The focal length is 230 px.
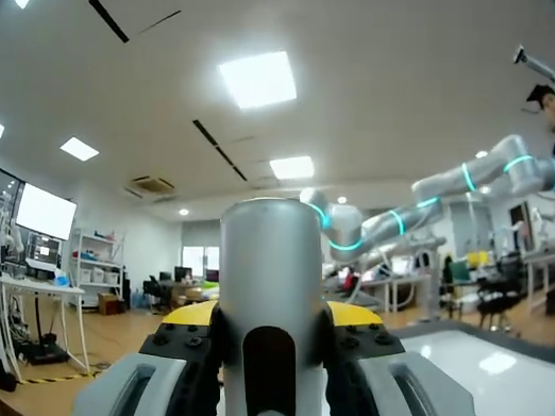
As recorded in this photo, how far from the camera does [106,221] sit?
12.447 ft

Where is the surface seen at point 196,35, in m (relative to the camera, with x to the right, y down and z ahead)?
(-0.644, -1.368, 1.314)

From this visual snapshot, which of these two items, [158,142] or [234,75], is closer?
[234,75]

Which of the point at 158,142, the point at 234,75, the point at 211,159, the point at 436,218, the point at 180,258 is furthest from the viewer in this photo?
the point at 180,258

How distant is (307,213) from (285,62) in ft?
6.258

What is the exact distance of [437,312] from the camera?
63.84 inches

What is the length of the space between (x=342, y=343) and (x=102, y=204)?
5.240 metres

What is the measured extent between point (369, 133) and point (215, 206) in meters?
3.549

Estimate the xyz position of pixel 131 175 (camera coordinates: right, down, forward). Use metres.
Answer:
(-2.611, -0.587, 3.391)

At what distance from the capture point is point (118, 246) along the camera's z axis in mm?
3968

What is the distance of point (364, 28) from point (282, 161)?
2227mm

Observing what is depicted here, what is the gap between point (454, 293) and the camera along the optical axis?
9.307ft

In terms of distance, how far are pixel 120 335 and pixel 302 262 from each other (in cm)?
335.8

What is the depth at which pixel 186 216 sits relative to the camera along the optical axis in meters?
5.332

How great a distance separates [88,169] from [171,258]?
124.67 inches

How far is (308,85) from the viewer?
1933 millimetres

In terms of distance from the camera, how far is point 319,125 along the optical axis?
251.0 cm

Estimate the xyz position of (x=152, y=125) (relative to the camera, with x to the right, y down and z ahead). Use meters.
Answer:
(-1.506, -1.000, 2.288)

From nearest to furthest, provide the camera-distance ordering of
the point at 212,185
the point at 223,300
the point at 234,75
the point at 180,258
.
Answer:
the point at 223,300, the point at 234,75, the point at 212,185, the point at 180,258

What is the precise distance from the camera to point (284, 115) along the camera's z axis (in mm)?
2351

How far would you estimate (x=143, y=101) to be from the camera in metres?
1.903

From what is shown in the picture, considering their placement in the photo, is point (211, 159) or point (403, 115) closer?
point (403, 115)

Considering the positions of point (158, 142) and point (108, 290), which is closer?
point (158, 142)
